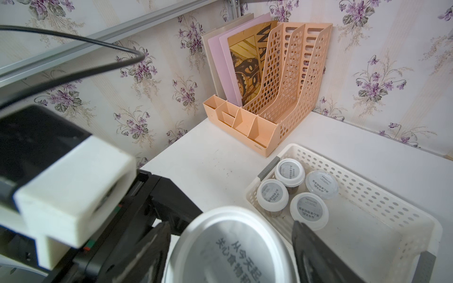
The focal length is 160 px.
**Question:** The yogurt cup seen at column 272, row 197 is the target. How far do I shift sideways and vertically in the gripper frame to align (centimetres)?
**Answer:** right 10.1 / down 18.6

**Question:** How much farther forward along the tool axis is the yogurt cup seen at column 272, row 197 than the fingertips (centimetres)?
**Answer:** 21.3

